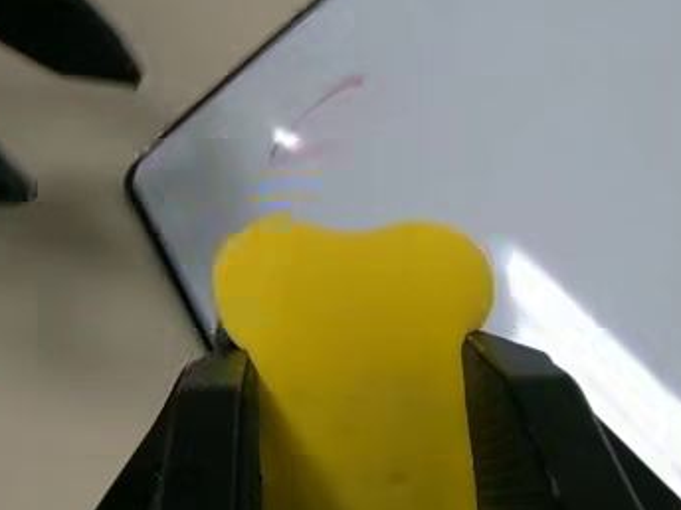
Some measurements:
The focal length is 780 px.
(1) Which is closest to the camera between point [175, 202] and point [311, 457]?
A: point [311, 457]
B: point [175, 202]
Solution: A: point [311, 457]
(2) Between point [299, 297] and point [329, 346], how far is it?
Solution: 0.008 metres
(3) Find the distance between point [311, 457] and point [303, 174].
A: 0.166 metres
B: 0.314 metres
Solution: A: 0.166 metres
(4) Report the depth value at point [357, 32].
A: 0.114 metres
B: 0.273 metres
C: 0.074 metres
D: 0.177 metres
Solution: B: 0.273 metres
(5) Please tell me the depth of point [299, 297] as seen from the camera.
A: 0.049 metres
B: 0.101 metres
Solution: B: 0.101 metres
(6) Estimate, in the real 3D scene, the distance from point [46, 352] to point [357, 32].
A: 0.148 metres
B: 0.074 metres
C: 0.300 metres
D: 0.605 metres
Solution: A: 0.148 metres
